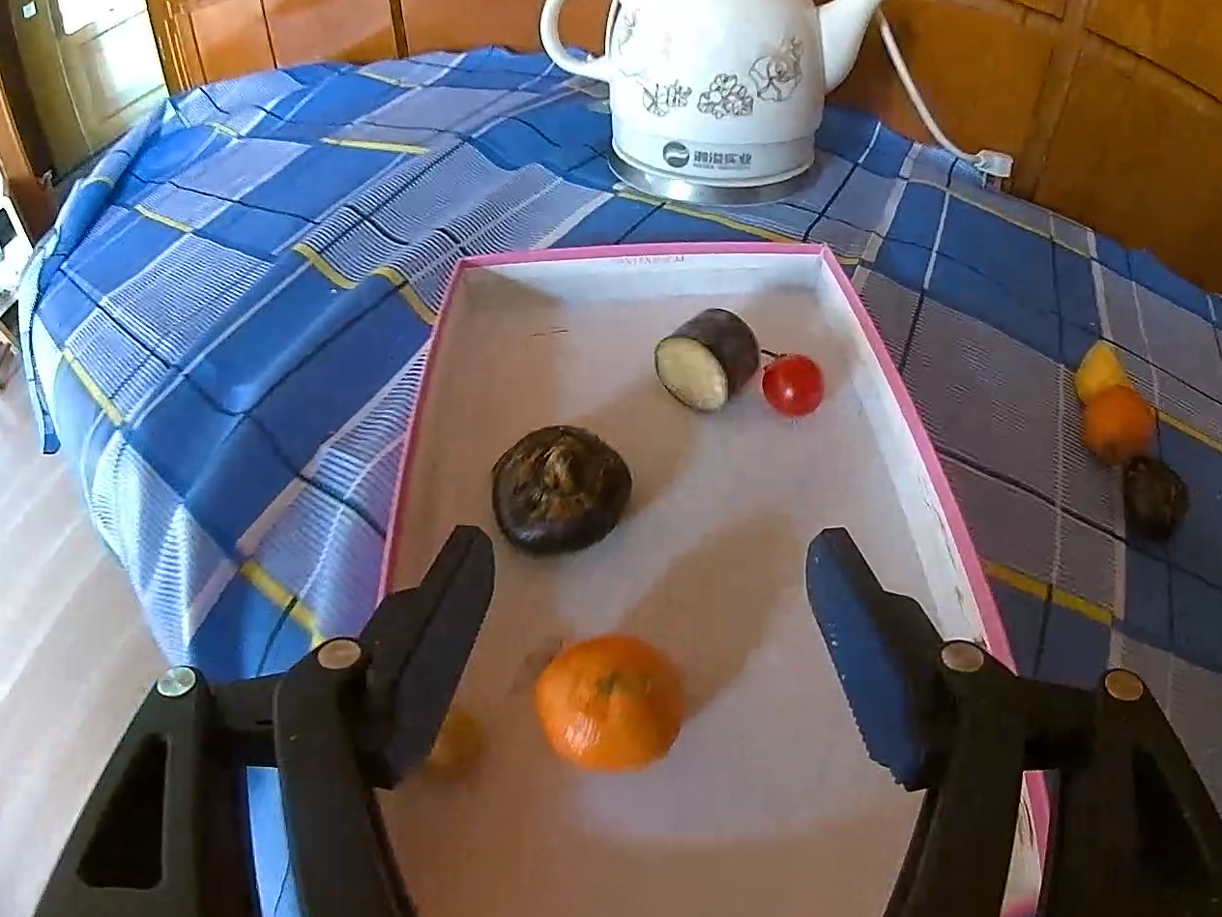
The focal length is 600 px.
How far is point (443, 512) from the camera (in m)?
0.211
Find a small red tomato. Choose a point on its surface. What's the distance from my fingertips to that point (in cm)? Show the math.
Where the fingertips would meet: pixel (647, 534), depth: about 13.1 cm
Small red tomato: pixel (791, 384), depth: about 23.7 cm
Forward = object depth - fingertip depth = 23.7 - 13.1 = 10.6 cm
Right of the fingertips: about 5.8 cm
Down from the fingertips: about -3.3 cm
Straight-line distance = sqrt(forward^2 + right^2 + down^2) = sqrt(10.6^2 + 5.8^2 + (-3.3)^2) = 12.5 cm
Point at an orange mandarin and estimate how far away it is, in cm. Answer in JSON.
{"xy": [610, 701], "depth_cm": 13.4}
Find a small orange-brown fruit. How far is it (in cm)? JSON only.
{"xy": [455, 742], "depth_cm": 14.0}
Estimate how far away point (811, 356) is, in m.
0.269
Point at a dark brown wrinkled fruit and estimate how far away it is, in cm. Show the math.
Location: (562, 490)
Edge pixels: (508, 541), (606, 443)
Apparent size = sqrt((606 - 508)^2 + (541 - 443)^2) = 139 px
True size: about 4.8 cm
Depth = focal length * true size / apparent size = 600 * 4.8 / 139 = 20.7 cm
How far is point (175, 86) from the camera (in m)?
1.048
